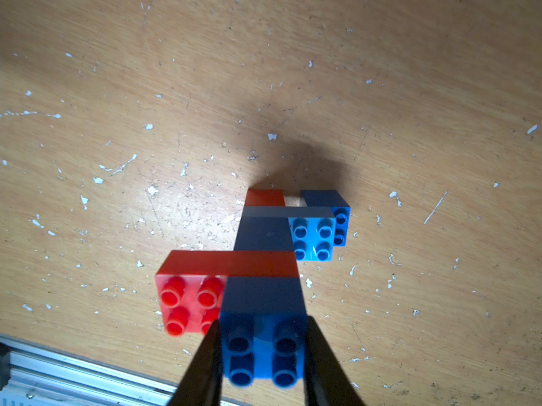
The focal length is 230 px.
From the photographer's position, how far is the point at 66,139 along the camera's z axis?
183mm

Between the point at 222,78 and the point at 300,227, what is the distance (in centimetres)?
12.2

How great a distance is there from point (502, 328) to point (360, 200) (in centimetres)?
22.0

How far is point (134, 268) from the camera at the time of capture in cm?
22.7

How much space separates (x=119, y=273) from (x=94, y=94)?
0.529ft

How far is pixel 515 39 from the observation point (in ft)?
0.574

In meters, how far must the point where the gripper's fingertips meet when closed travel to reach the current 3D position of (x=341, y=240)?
0.107

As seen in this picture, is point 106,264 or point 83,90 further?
point 106,264

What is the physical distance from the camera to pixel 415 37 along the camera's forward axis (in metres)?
0.171

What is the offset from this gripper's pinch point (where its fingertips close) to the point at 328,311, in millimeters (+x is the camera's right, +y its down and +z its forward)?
(67, 59, 157)

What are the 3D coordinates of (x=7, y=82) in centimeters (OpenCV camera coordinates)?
(-21.1, -9.0, 16.7)

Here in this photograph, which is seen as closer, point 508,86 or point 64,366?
point 508,86

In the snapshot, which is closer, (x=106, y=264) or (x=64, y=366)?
(x=106, y=264)

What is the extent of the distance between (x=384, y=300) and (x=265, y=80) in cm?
23.4

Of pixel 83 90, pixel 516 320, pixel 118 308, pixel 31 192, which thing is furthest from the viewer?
pixel 516 320

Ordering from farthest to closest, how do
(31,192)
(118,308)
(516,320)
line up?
(516,320), (118,308), (31,192)

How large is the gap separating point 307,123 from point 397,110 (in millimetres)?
71

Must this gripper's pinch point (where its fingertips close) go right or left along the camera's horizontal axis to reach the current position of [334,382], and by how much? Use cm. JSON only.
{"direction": "right", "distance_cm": 2.4}

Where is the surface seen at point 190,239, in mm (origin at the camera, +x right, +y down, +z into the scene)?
(-80, 33, 218)

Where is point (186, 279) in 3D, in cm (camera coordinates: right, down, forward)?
(-3.6, 3.0, 9.3)

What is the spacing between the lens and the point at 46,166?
0.190m

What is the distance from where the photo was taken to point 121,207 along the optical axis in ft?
0.672

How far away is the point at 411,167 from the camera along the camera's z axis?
20.3cm

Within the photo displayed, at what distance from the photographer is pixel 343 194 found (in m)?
0.208

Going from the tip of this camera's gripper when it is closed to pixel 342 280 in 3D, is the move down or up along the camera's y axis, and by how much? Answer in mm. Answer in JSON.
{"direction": "down", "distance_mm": 24}

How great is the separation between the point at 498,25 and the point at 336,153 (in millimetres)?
133

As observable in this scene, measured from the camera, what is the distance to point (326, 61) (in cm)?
17.4
